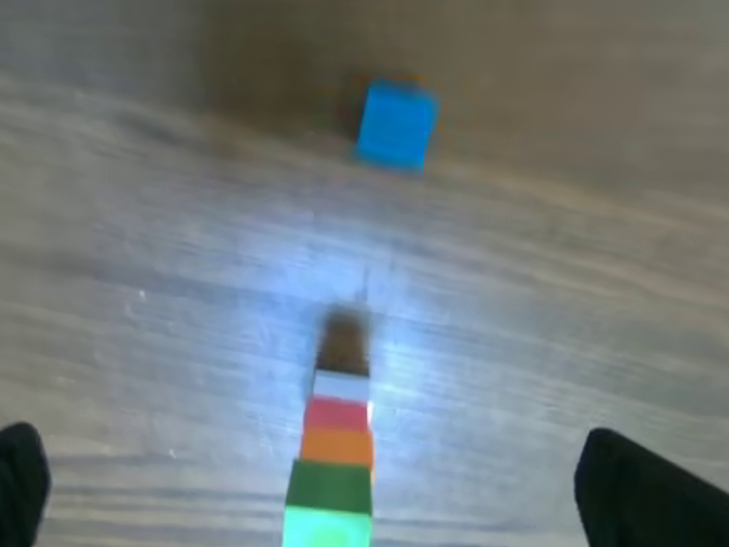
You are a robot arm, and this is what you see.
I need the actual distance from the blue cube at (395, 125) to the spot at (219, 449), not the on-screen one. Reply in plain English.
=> Best guess: 174 mm.
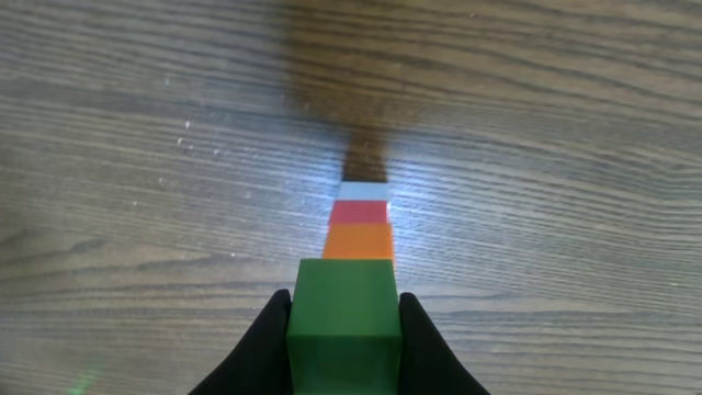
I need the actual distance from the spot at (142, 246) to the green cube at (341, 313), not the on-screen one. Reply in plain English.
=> Best guess: 188 mm.
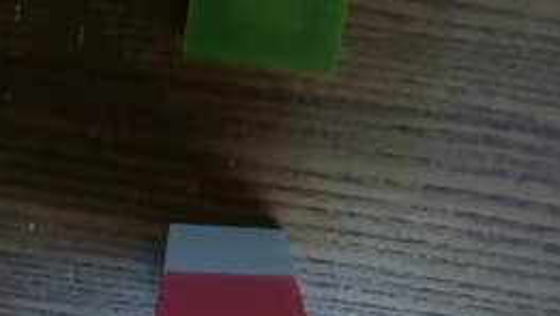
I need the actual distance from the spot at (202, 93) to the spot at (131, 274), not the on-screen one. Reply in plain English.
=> Best guess: 44 mm.
